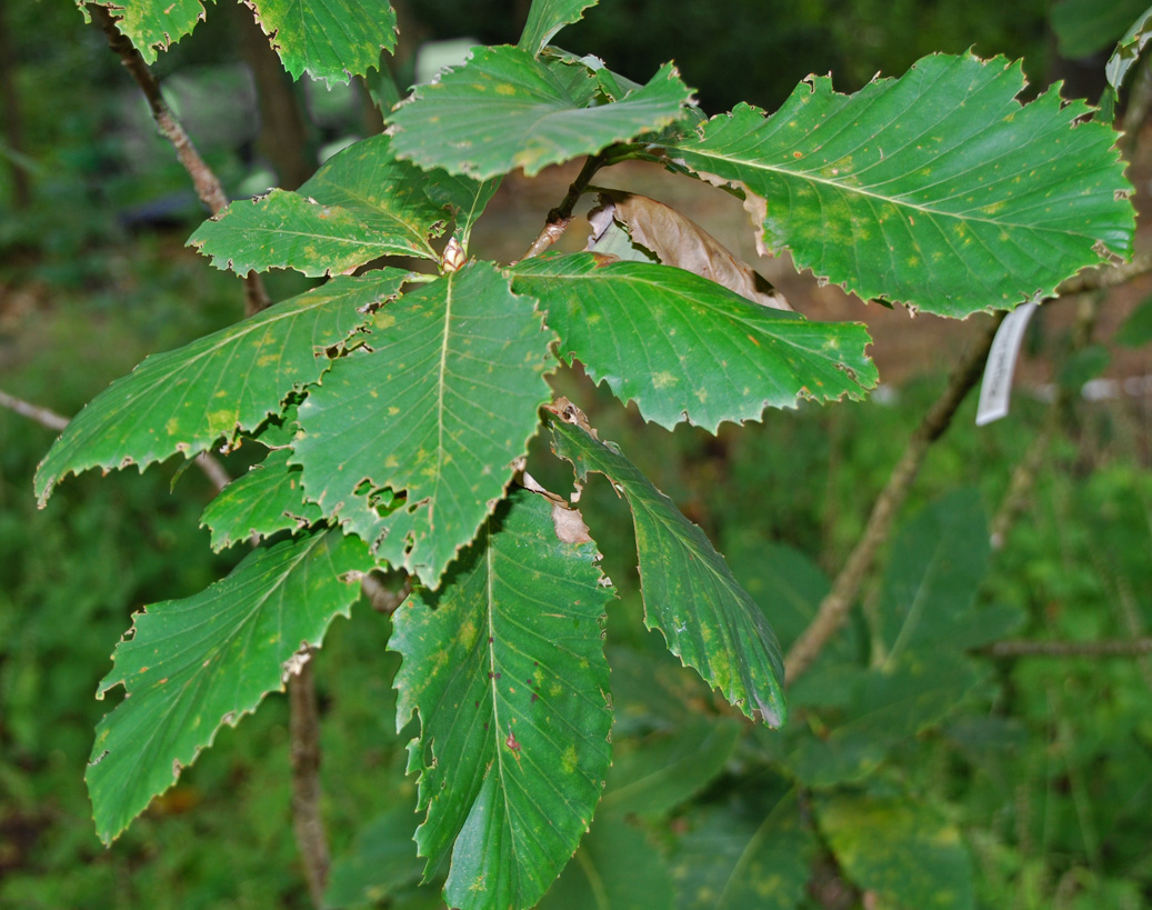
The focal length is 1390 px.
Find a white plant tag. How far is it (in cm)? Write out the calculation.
Location: (1002, 366)
Edge pixels: (983, 426), (1022, 305)
Span in the image = √((1022 - 983)² + (426 - 305)²) = 127 px
Real span ≈ 5.0 cm
Distance = focal length × real span / span in the image = 1390 × 5.0 / 127 = 54.7 cm
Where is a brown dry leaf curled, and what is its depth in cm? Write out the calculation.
Location: (681, 243)
Edge pixels: (600, 197), (789, 308)
Span in the image = √((789 - 600)² + (308 - 197)²) = 219 px
Real span ≈ 6.5 cm
Distance = focal length × real span / span in the image = 1390 × 6.5 / 219 = 41.3 cm
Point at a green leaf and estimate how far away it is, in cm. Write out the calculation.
Location: (925, 183)
Edge pixels: (665, 152), (1129, 205)
Span in the image = √((1129 - 665)² + (205 - 152)²) = 467 px
Real span ≈ 12.8 cm
Distance = focal length × real span / span in the image = 1390 × 12.8 / 467 = 38.1 cm
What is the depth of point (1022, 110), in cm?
38.0
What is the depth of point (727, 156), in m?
0.390
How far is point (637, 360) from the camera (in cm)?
36.9
